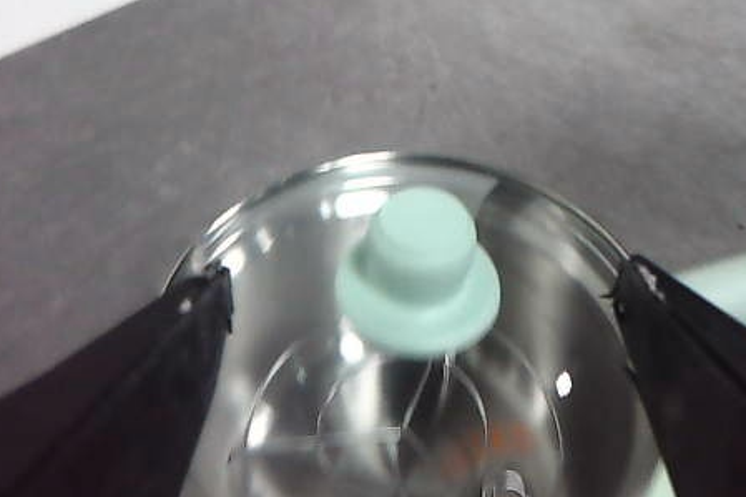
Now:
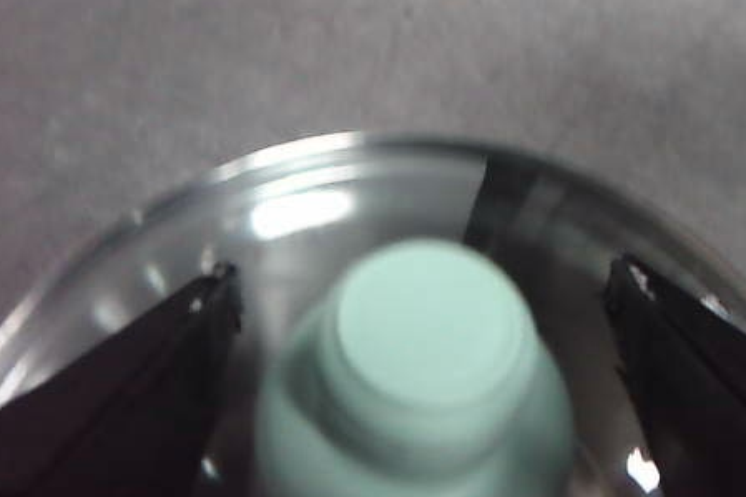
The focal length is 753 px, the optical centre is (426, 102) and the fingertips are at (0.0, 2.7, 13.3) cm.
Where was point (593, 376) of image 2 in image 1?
[538, 325]
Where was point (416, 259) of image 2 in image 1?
[423, 198]
